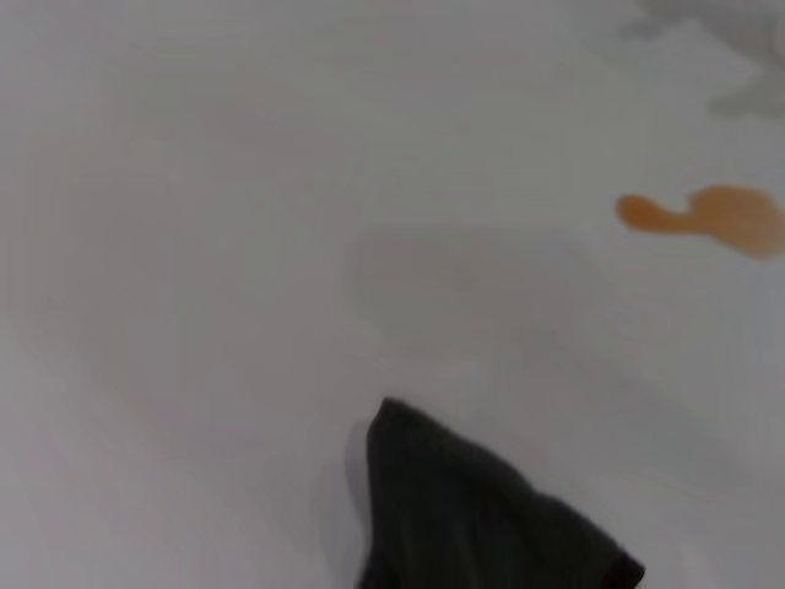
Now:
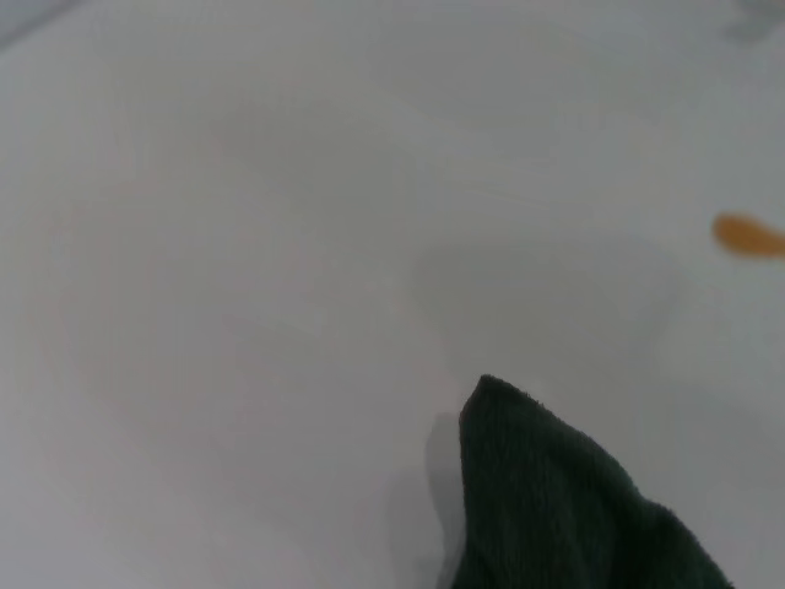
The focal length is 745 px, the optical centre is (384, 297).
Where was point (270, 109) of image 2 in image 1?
[225, 76]
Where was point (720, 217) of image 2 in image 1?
[622, 199]
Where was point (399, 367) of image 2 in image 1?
[333, 312]
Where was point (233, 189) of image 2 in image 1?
[187, 146]
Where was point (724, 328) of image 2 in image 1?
[618, 292]
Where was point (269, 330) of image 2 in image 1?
[216, 274]
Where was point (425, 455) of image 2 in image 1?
[352, 388]
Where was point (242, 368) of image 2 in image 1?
[190, 306]
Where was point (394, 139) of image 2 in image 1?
[339, 111]
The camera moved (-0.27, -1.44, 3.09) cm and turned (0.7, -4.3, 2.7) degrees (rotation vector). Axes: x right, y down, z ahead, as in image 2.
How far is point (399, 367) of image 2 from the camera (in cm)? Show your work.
Same point in image 1: (333, 312)
Lens distortion: small
Corrected for the turn = (333, 312) rotated by (-0.7, 4.3, -2.7) degrees = (390, 322)
Disparity in y = 322 − 367 = -45 px
Pixels from centre = 322 − 297 = 25 px
Depth = (focal length × move down − pixels from centre × move ahead) ÷ disparity = (745 × (-1.44) − 25 × 3.09) ÷ (-45) = (-1072.8 − 77.25) ÷ (-45) = -1150.05 ÷ (-45) = 25.6 cm
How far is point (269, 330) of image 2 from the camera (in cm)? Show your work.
Same point in image 1: (216, 274)
Lens distortion: small
Corrected for the turn = (216, 274) rotated by (-0.7, 4.3, -2.7) degrees = (273, 290)
Disparity in y = 290 − 330 = -40 px
Pixels from centre = 290 − 297 = -7 px
Depth = (focal length × move down − pixels from centre × move ahead) ÷ disparity = (745 × (-1.44) − (-7) × 3.09) ÷ (-40) = (-1072.8 − (-21.63)) ÷ (-40) = -1051.17 ÷ (-40) = 26.3 cm
